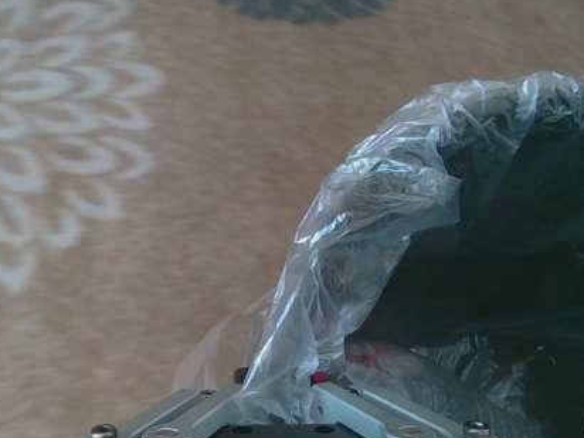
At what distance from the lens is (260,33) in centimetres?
61.6

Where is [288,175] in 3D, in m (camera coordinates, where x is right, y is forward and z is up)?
(-0.004, 0.549, 0.042)

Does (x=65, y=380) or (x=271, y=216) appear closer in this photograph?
(x=65, y=380)

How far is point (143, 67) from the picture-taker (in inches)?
22.16

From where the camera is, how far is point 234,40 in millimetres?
604

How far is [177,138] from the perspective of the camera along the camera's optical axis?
53.7 centimetres

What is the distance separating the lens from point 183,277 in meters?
0.48

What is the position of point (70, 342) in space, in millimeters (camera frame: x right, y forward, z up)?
(-179, 432, -99)

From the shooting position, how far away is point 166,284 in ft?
1.55

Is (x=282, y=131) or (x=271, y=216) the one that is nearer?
(x=271, y=216)

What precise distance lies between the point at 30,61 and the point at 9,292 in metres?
0.24

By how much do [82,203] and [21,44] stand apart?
0.19m

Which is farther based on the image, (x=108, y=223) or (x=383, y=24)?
(x=383, y=24)

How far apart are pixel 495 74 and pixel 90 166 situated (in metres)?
0.46

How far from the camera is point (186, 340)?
45.7cm

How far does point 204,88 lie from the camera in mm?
569

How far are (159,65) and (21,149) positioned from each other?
16.2 centimetres
